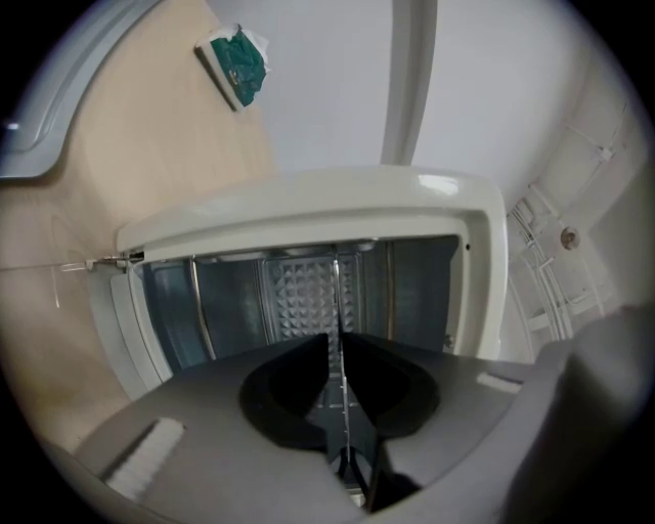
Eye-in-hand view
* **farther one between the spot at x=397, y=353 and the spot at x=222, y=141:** the spot at x=222, y=141
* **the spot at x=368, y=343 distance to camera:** 0.08 metres
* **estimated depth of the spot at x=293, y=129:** 0.74 metres
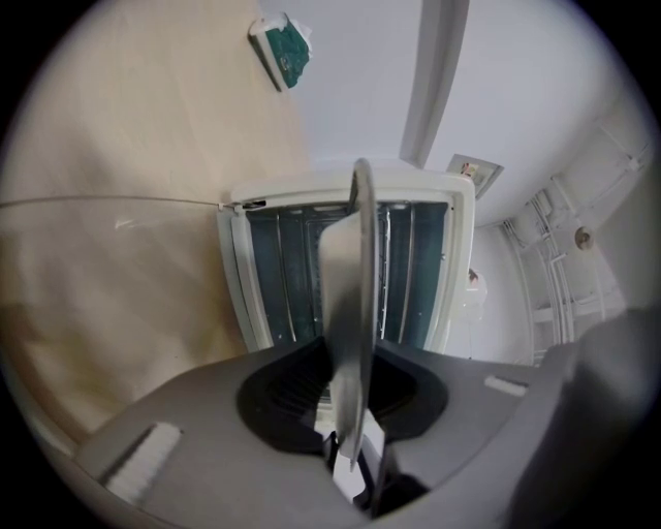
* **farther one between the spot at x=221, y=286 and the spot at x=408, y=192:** the spot at x=221, y=286
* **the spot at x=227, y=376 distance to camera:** 0.05 metres
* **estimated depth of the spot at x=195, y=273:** 0.12 metres
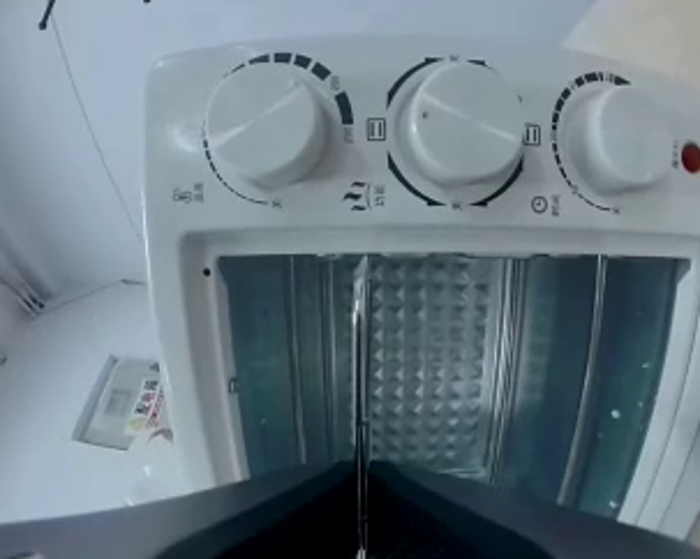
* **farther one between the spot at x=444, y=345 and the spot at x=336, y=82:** the spot at x=444, y=345
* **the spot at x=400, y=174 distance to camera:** 0.11 metres
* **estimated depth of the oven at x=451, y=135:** 0.10 metres
